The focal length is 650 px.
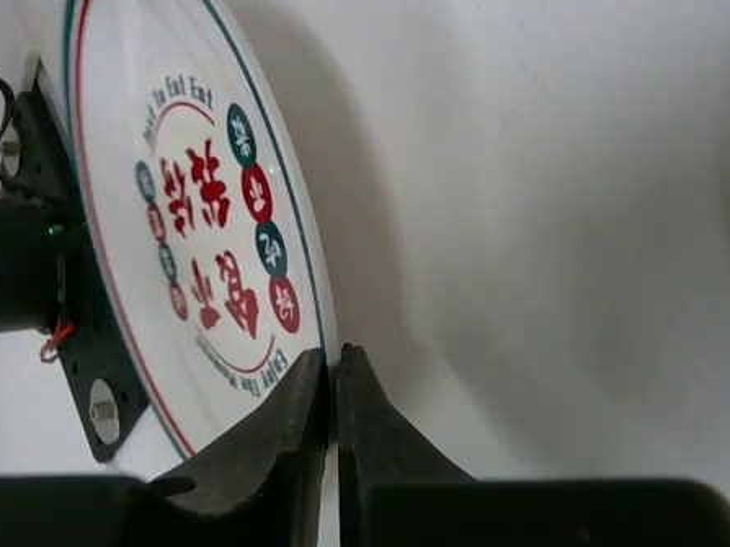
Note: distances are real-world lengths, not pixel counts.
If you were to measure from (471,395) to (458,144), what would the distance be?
0.060m

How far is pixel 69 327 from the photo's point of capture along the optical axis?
32.1 centimetres

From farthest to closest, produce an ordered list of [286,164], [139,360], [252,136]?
1. [139,360]
2. [252,136]
3. [286,164]

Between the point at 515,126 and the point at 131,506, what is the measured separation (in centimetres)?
12.4

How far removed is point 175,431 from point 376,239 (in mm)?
121

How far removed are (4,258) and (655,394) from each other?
27.3cm

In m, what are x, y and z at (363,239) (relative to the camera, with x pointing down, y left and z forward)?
(-0.009, 0.001, 0.176)

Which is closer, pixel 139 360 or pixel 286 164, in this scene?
pixel 286 164

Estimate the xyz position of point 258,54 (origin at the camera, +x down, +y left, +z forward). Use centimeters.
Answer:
(-6.9, 3.4, 20.3)

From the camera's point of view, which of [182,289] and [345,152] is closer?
[345,152]

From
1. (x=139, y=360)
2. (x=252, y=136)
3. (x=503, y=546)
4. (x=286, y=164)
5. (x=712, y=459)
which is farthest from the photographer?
(x=139, y=360)

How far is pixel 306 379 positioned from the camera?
0.119 metres

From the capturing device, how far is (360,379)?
0.119 m

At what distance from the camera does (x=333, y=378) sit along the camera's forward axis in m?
0.125

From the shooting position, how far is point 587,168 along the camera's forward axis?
0.129 m

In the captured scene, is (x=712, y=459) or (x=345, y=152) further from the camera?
(x=345, y=152)

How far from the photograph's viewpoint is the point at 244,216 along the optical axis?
185mm

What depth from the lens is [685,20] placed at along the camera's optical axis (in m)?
0.114

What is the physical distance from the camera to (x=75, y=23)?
21.0 cm

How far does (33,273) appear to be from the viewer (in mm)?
295

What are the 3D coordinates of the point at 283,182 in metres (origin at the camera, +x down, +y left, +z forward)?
(-0.023, 0.020, 0.161)

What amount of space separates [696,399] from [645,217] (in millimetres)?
35

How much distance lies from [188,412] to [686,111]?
189 mm
